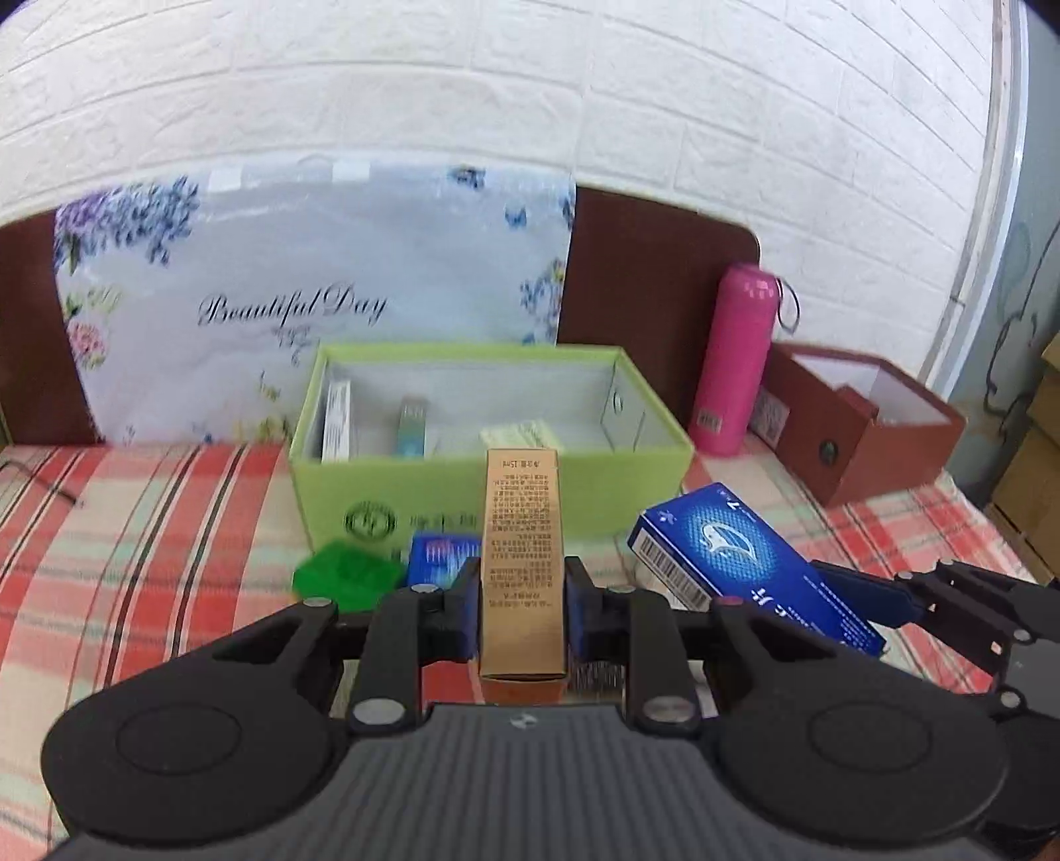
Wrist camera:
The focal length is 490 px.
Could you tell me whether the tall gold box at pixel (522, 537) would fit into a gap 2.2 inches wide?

Yep.

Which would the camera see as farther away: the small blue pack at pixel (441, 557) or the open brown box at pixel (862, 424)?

Looks like the open brown box.

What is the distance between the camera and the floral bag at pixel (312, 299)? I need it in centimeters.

Roughly 37.6 centimeters.

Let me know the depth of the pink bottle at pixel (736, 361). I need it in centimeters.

I'd say 44.7 centimeters.

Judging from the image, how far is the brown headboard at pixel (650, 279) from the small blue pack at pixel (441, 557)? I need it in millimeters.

They're about 321 millimeters apart.

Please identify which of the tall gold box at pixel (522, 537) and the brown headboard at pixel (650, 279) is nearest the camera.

The tall gold box is nearer the lens.

